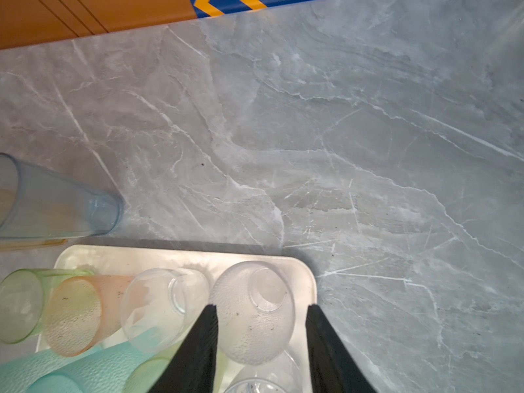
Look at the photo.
If the robot's leftward approach in the camera view was meant to end in line with the tall teal tumbler near [18, 201], which error did it make, overshot or stopped short?
stopped short
Assuming grippers parked at each side edge of the image and the closer one picks things up, will the right gripper pick up the tray near [125, 261]?
no
